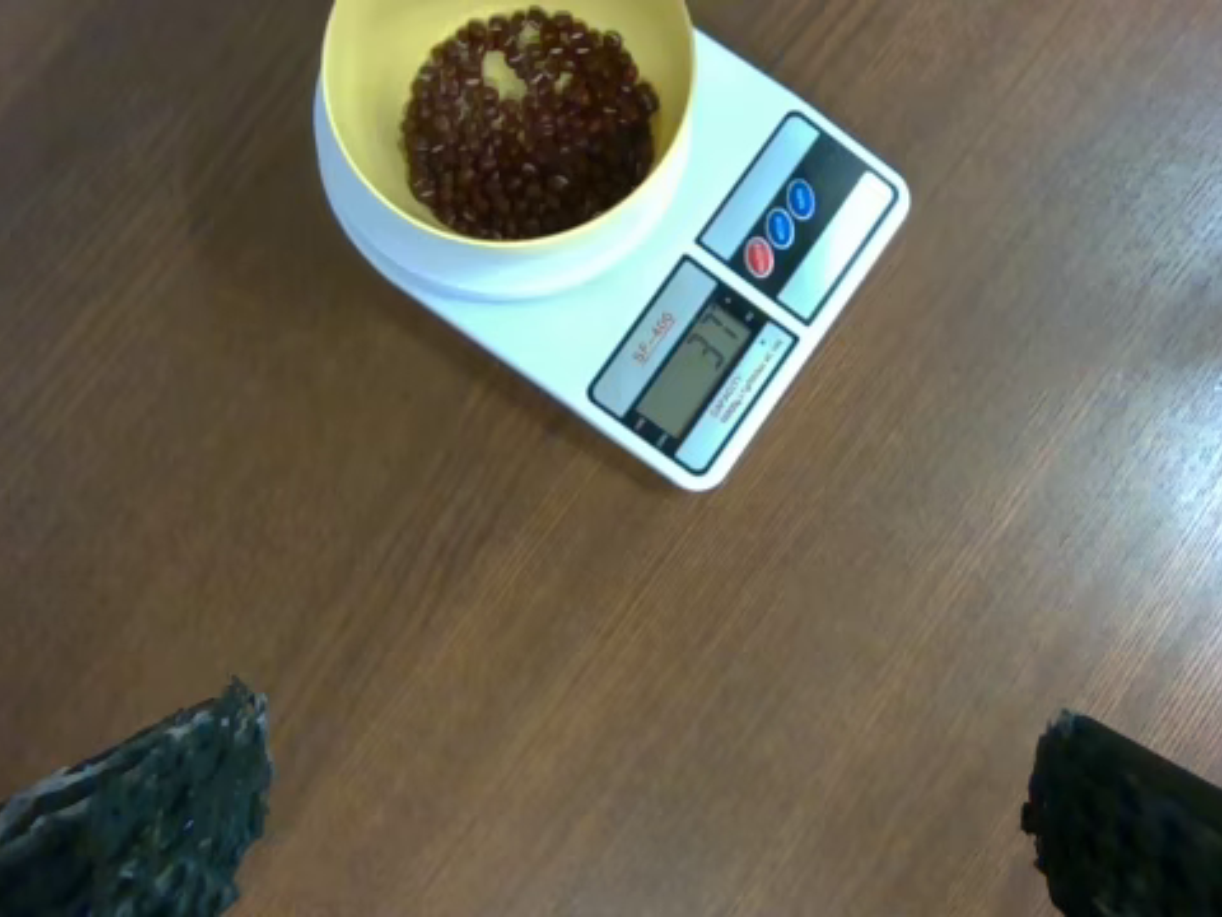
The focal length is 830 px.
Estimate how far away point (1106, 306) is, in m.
0.34
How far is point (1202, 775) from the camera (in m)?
0.33
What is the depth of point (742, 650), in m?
0.33
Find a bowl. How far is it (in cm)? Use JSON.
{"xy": [383, 39], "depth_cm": 28.3}
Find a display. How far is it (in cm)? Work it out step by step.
Pixel: (709, 347)
Edge pixels: (656, 425), (732, 317)
Span in pixels = √((732 − 656)² + (425 − 317)²) = 132 px
Actual span ≈ 5.1 cm
Depth = focal length × actual span / span in pixels = 830 × 5.1 / 132 = 32.1 cm
